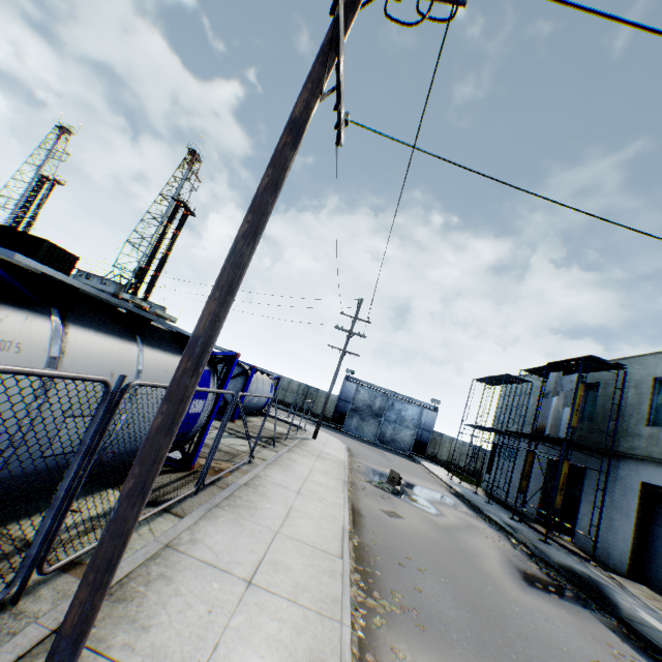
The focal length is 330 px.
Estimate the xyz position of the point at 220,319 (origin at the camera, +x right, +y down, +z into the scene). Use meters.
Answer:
(-0.97, -0.10, 2.91)

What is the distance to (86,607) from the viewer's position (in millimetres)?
2424

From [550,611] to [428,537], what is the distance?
3232 mm

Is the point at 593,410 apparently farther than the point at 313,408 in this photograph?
No

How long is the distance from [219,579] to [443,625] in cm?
400

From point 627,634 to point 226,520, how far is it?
33.9 ft

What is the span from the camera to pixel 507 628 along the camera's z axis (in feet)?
20.8

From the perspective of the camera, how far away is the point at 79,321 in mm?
4016

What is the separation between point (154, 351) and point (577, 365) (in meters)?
20.9

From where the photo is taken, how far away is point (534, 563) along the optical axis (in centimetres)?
1155

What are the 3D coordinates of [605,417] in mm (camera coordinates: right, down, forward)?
(14558, 4579, 17547)

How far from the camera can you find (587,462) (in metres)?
18.0

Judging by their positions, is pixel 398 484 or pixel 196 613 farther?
pixel 398 484

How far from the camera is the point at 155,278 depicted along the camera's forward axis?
5631 cm

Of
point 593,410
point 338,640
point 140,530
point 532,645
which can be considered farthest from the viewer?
point 593,410

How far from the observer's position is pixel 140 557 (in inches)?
169

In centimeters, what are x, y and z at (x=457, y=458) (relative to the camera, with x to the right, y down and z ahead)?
(1446, 1458, 3778)

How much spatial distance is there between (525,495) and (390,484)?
1129cm

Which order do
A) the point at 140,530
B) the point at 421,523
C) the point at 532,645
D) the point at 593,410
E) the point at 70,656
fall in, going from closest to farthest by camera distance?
the point at 70,656 < the point at 140,530 < the point at 532,645 < the point at 421,523 < the point at 593,410

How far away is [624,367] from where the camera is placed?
53.3 ft

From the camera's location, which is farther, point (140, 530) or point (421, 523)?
point (421, 523)

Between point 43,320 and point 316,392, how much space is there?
122 feet

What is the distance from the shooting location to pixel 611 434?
15836 millimetres
